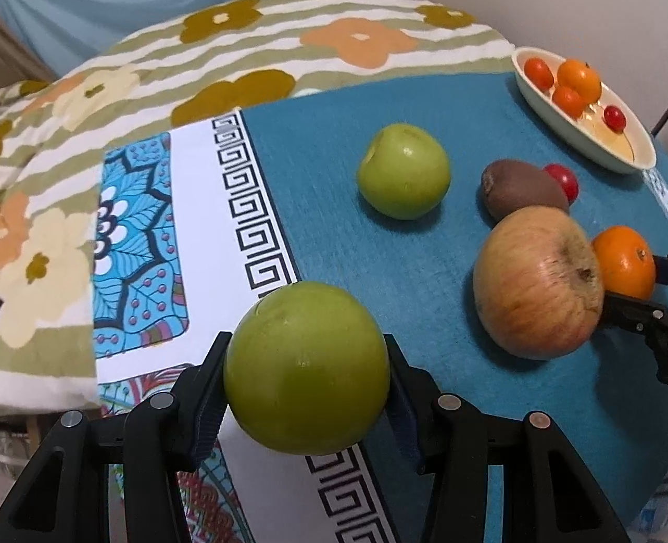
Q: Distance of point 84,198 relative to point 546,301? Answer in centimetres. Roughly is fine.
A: Roughly 64 cm in a straight line.
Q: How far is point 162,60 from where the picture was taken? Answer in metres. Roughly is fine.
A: Roughly 0.63 m.
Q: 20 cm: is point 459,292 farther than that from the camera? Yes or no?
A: No
